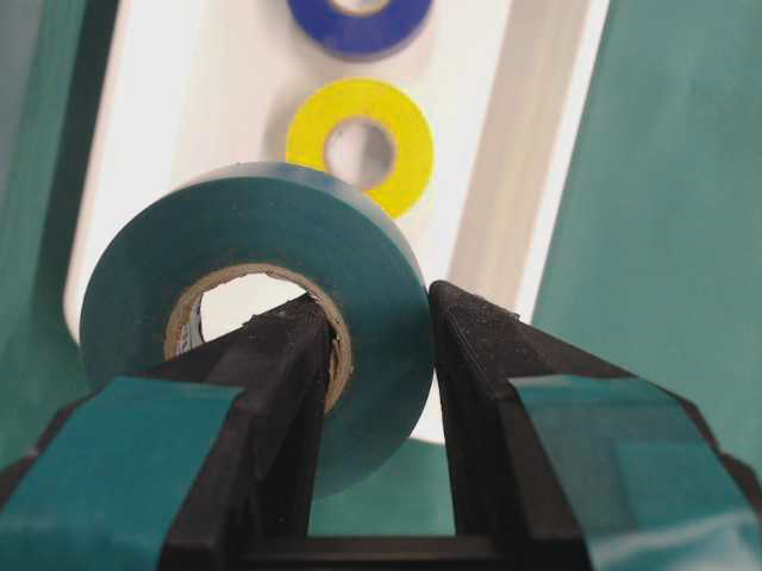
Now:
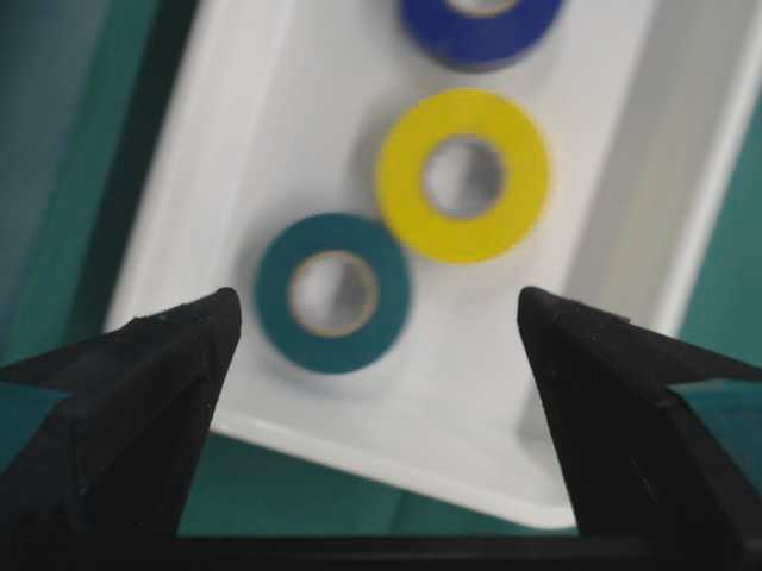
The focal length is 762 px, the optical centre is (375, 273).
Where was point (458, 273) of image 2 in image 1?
hidden
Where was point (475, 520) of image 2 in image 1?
hidden
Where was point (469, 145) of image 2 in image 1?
[363, 126]
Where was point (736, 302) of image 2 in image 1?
[600, 241]
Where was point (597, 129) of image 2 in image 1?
[473, 102]
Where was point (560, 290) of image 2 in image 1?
[452, 243]
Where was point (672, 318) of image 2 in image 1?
[537, 259]
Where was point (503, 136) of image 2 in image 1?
[389, 116]
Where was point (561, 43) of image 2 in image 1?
[437, 30]
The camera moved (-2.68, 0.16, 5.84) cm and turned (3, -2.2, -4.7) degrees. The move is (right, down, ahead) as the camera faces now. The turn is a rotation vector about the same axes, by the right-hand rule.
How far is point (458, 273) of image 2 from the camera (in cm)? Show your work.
In image 1: hidden, so can't triangulate
Depth by eye ≈ 35.2 cm
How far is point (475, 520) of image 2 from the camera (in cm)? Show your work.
In image 1: hidden, so can't triangulate
Depth by eye ≈ 35.2 cm
